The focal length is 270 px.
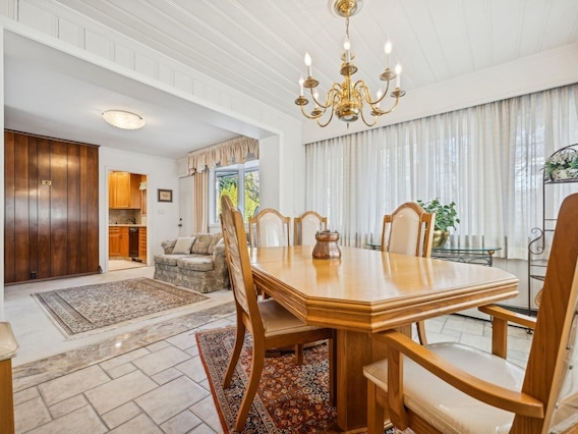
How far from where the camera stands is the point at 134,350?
2140 millimetres

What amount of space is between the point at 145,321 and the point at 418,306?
2781mm

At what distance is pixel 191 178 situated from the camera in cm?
670

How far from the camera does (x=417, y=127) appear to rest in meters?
3.30

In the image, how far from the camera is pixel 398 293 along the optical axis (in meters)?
0.86

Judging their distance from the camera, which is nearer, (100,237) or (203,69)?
(203,69)

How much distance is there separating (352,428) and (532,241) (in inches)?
91.1

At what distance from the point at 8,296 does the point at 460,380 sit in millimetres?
5360

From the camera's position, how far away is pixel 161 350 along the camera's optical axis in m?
2.13

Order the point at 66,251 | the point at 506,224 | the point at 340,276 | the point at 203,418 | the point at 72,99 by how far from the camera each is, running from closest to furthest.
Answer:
1. the point at 340,276
2. the point at 203,418
3. the point at 506,224
4. the point at 72,99
5. the point at 66,251

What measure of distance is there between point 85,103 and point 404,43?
12.9 feet

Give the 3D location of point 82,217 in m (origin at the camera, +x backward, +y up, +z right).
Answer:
(-5.34, -0.01, -3.97)

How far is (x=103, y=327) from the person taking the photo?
2609 mm

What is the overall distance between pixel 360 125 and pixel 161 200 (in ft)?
16.7

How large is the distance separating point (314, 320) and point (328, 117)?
3.76m

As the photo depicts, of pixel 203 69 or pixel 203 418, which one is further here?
pixel 203 69

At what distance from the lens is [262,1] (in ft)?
6.35

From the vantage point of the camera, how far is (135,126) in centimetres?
396

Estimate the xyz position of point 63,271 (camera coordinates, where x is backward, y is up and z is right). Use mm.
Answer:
(-5084, -1001, -4126)

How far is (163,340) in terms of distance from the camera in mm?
2312

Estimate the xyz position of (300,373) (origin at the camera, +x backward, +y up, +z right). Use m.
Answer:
(-1.78, -1.03, 0.08)

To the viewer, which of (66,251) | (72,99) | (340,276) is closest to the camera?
(340,276)
